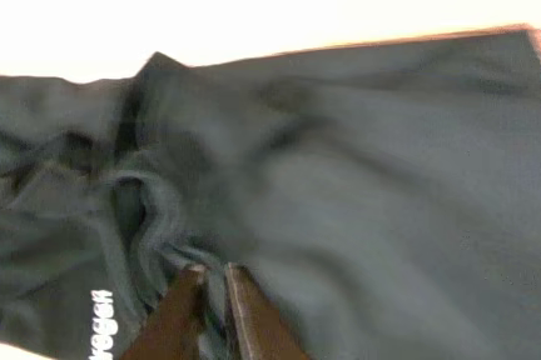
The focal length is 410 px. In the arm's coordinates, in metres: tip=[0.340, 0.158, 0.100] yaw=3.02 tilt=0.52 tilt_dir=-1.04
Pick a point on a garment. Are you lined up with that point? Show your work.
Garment: pixel (348, 168)
Spot straight below the gripper: (287, 203)
Error right in the image ≈ 0.028 m
Error up in the image ≈ 0.018 m
Image right, in the arm's axes = (cos(yaw), sin(yaw)) = (cos(3.02), sin(3.02)) = (-0.993, 0.121)
Image up, in the arm's axes = (-sin(yaw), cos(yaw)) = (-0.121, -0.993)
Move = error right × image right + error up × image up = 0.028 × (-0.993, 0.121) + 0.018 × (-0.121, -0.993) = (-0.030, -0.014) m
Goal = tip + move = (0.340, 0.158) + (-0.030, -0.014) = (0.310, 0.144) m
Distance to move = √((-0.030)² + (-0.014)²) = 0.033 m
Lined up (within 0.02 m)? 0.033 ≥ 0.02, so no
